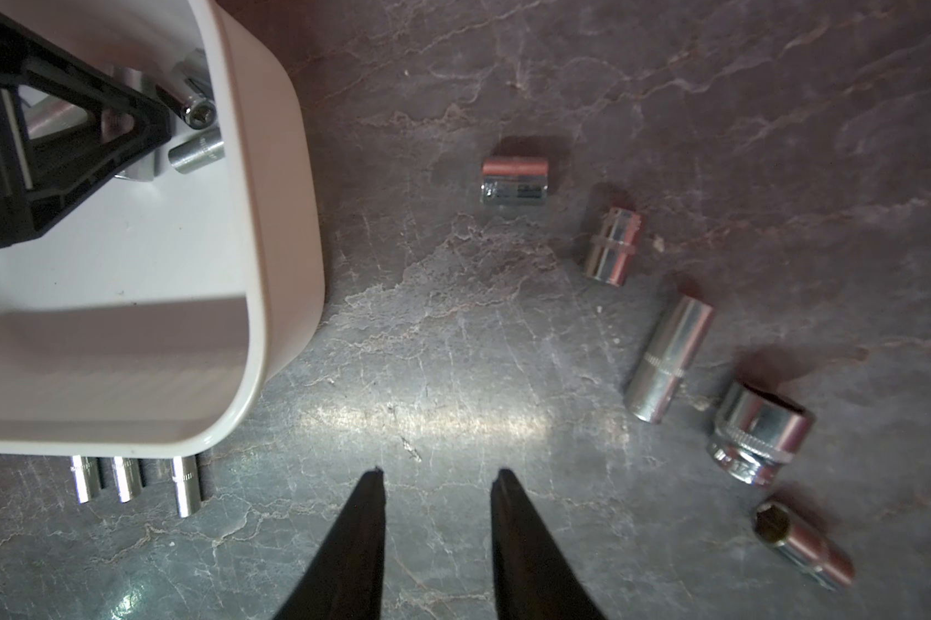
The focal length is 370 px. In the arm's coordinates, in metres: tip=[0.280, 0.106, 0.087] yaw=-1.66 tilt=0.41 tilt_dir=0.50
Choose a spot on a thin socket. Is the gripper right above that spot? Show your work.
Thin socket: pixel (676, 340)
Spot straight below the gripper: (474, 379)
Gap right in the image ≈ 0.077 m
Gap up in the image ≈ 0.026 m
Image right, in the arm's axes = (cos(yaw), sin(yaw)) = (cos(-1.66), sin(-1.66)) = (-0.089, -0.996)
Image up, in the arm's axes = (-sin(yaw), cos(yaw)) = (0.996, -0.089)
Move = gap right * image right + gap up * image up = 0.077 * (-0.089, -0.996) + 0.026 * (0.996, -0.089) = (0.019, -0.079) m
Goal = tip + move = (0.280, 0.106) + (0.019, -0.079) = (0.299, 0.027) m
Distance to move = sqrt(0.019^2 + (-0.079)^2) = 0.081 m
Lined up (within 0.02 m)? 0.081 >= 0.02, so no
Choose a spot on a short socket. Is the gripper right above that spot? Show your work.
Short socket: pixel (764, 425)
Spot straight below the gripper: (474, 379)
Gap right in the image ≈ 0.103 m
Gap up in the image ≈ 0.001 m
Image right, in the arm's axes = (cos(yaw), sin(yaw)) = (cos(-1.66), sin(-1.66)) = (-0.089, -0.996)
Image up, in the arm's axes = (-sin(yaw), cos(yaw)) = (0.996, -0.089)
Move = gap right * image right + gap up * image up = 0.103 * (-0.089, -0.996) + 0.001 * (0.996, -0.089) = (-0.008, -0.103) m
Goal = tip + move = (0.280, 0.106) + (-0.008, -0.103) = (0.272, 0.003) m
Distance to move = sqrt((-0.008)^2 + (-0.103)^2) = 0.103 m
Lined up (within 0.02 m)? 0.103 >= 0.02, so no
